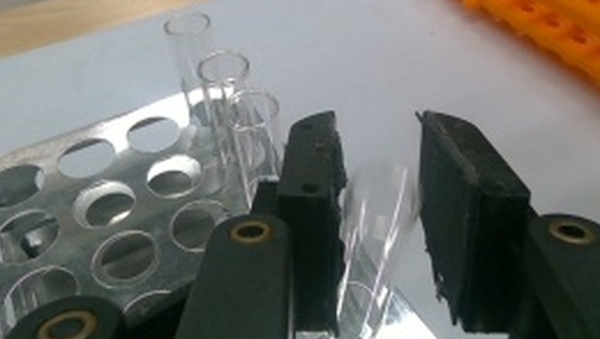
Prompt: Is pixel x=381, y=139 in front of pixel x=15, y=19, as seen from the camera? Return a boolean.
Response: True

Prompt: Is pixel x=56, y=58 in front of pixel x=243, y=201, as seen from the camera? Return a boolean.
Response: False

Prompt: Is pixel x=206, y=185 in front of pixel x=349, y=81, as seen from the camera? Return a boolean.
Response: True

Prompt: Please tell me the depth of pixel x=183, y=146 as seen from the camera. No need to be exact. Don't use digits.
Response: One hundred seventy-eight millimetres.

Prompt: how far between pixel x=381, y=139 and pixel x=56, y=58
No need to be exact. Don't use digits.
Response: Two hundred twenty-two millimetres.

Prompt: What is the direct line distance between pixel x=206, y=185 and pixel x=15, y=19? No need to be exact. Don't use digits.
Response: Three hundred thirty-three millimetres.

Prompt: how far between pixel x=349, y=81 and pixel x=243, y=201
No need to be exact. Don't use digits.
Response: One hundred seventy-seven millimetres.

